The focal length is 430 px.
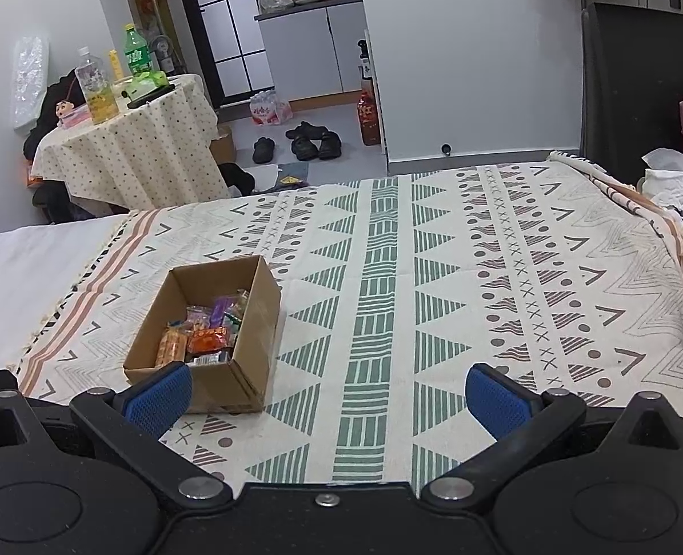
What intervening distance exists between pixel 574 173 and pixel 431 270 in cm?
38.4

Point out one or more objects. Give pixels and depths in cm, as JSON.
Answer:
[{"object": "box", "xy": [207, 332], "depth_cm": 51.8}]

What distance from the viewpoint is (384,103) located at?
1.710 m

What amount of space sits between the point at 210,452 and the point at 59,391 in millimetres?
314

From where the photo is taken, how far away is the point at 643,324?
44.3cm

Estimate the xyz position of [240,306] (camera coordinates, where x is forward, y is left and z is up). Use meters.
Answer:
(0.561, 0.135, -0.039)

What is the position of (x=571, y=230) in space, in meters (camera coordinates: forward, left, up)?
(0.623, -0.376, 0.073)

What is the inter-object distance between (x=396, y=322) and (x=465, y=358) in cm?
10.9

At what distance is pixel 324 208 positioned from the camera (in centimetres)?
84.2

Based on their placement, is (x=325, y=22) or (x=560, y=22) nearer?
(x=560, y=22)

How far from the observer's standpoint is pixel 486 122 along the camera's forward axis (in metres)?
1.669

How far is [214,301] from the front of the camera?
2.016ft

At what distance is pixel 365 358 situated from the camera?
521 millimetres

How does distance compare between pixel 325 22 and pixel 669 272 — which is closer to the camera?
pixel 669 272

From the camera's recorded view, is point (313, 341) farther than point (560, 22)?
No

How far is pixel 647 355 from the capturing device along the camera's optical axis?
1.343ft

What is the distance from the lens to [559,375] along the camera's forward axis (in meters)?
0.435

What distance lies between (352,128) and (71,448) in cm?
246.9
